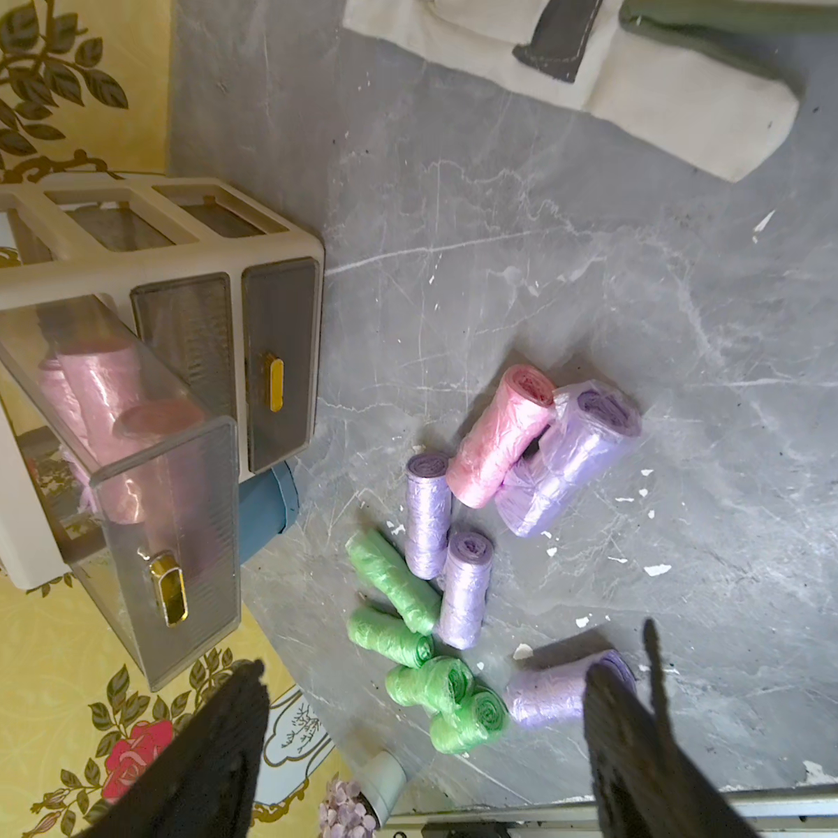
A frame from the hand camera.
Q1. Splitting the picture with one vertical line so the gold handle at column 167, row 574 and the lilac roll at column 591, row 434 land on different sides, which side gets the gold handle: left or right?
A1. Left.

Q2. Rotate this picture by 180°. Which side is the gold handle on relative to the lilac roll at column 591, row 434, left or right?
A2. Right.

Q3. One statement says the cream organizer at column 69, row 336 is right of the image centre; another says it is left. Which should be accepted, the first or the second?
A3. The second.

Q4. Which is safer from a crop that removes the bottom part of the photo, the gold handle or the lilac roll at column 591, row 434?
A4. The lilac roll.

